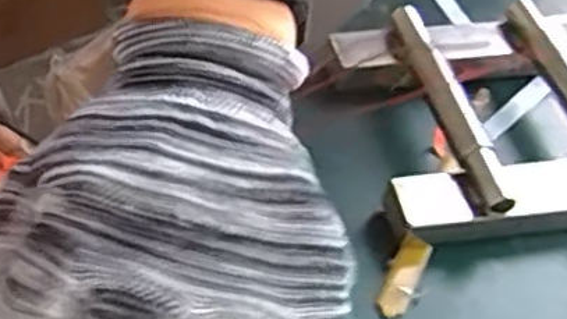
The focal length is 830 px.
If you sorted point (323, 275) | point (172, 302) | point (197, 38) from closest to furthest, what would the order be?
point (172, 302)
point (323, 275)
point (197, 38)

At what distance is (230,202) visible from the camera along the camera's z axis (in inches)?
8.21

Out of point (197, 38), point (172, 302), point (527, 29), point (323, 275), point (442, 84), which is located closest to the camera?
point (172, 302)

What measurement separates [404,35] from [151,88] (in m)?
0.401

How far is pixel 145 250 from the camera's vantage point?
0.196 meters

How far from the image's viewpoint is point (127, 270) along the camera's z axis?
0.632 ft

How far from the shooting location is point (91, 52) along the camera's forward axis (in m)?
1.061

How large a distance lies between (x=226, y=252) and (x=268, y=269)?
0.012 meters

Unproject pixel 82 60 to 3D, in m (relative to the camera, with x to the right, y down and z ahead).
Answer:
(-0.260, -0.129, 1.054)

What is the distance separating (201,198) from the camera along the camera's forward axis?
206mm

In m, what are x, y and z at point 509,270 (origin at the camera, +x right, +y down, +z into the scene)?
(0.138, 0.070, 0.547)

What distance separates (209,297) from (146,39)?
93 millimetres

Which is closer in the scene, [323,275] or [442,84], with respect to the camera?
[323,275]

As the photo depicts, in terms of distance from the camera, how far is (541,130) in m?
0.643

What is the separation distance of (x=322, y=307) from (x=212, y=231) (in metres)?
0.034

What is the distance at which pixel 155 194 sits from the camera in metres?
0.204

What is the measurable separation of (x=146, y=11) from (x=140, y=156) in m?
0.060

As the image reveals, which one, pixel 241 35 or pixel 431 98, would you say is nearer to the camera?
pixel 241 35

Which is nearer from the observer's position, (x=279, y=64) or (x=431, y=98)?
(x=279, y=64)

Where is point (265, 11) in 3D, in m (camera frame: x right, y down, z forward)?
(-0.006, -0.046, 0.260)

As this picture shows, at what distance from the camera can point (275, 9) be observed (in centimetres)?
26.2

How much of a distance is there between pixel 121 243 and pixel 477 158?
0.380 m

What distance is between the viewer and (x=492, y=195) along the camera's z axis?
1.747 ft
